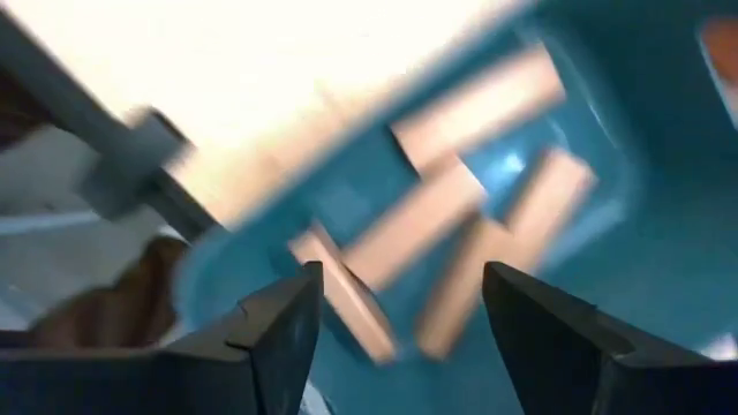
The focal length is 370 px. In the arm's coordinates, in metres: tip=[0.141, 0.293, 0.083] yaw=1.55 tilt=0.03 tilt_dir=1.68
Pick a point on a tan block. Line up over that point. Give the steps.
Tan block: pixel (352, 301)
Spot straight below the gripper: (387, 190)
Error right in the image: about -0.018 m
Error up in the image: about -0.049 m
Image right, in the arm's axes = (cos(yaw), sin(yaw)) = (cos(1.55), sin(1.55)) = (0.021, 1.000)
Image up, in the arm's axes = (-sin(yaw), cos(yaw)) = (-1.000, 0.021)
Move = error right * image right + error up * image up = -0.018 * (0.021, 1.000) + (-0.049) * (-1.000, 0.021) = (0.049, -0.019) m
Target = tip + move = (0.141, 0.293) + (0.049, -0.019) = (0.190, 0.274) m
Length of the move = sqrt(0.049^2 + (-0.019)^2) = 0.053 m
Lined up already (within 0.02 m)? 0.053 >= 0.02, so no
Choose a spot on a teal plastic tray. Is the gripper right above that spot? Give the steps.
Teal plastic tray: pixel (641, 257)
Spot straight below the gripper: (387, 190)
Error right in the image: about 0.117 m
Error up in the image: about -0.025 m
Image right, in the arm's axes = (cos(yaw), sin(yaw)) = (cos(1.55), sin(1.55)) = (0.021, 1.000)
Image up, in the arm's axes = (-sin(yaw), cos(yaw)) = (-1.000, 0.021)
Move = error right * image right + error up * image up = 0.117 * (0.021, 1.000) + (-0.025) * (-1.000, 0.021) = (0.027, 0.116) m
Target = tip + move = (0.141, 0.293) + (0.027, 0.116) = (0.168, 0.409) m
Length of the move = sqrt(0.027^2 + 0.116^2) = 0.119 m
Lined up (within 0.02 m)? 0.119 >= 0.02, so no
